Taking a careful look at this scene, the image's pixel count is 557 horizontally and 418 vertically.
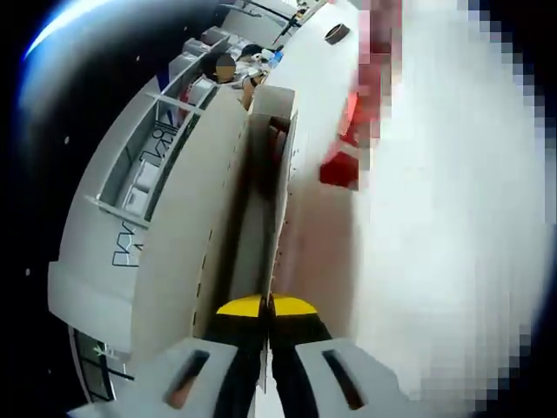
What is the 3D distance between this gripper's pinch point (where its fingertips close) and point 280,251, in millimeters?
113

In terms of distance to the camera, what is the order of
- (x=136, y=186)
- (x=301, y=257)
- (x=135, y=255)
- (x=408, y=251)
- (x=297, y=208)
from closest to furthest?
(x=408, y=251), (x=301, y=257), (x=297, y=208), (x=136, y=186), (x=135, y=255)

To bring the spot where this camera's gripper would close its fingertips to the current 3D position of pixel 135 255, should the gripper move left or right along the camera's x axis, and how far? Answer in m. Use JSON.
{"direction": "left", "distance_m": 1.674}

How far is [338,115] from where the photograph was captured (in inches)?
8.59

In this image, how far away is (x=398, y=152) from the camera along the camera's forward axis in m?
0.127

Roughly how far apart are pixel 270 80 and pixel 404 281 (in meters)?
1.091

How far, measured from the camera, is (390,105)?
141 millimetres

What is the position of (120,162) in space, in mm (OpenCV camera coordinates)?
(-1686, -549, 1466)

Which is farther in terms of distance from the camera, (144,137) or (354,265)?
(144,137)

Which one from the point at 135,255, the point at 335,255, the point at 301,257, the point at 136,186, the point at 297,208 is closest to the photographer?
the point at 335,255

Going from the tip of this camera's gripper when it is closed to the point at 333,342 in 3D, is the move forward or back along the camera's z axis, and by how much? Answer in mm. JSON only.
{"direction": "back", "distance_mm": 69}

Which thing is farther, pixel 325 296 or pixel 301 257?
pixel 301 257

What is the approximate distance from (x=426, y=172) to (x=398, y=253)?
65mm

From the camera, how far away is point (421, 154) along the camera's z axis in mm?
105

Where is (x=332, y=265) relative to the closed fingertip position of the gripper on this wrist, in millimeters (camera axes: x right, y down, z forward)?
(58, -2, 32)

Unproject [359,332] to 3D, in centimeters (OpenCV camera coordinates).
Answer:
(6.7, 9.1, 10.6)

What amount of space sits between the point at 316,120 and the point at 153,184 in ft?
5.986

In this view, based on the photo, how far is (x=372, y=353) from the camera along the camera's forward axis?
0.285 ft

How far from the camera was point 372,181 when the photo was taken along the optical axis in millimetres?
147

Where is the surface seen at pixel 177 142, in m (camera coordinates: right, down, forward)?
(-1.093, -0.797, 1.803)

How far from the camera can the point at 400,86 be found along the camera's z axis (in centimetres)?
12.9

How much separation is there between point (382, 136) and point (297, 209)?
5.42 inches

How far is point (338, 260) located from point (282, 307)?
0.085 m

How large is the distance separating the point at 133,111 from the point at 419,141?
10.881ft

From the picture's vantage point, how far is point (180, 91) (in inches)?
88.09

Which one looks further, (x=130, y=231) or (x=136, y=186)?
(x=130, y=231)

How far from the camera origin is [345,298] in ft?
0.429
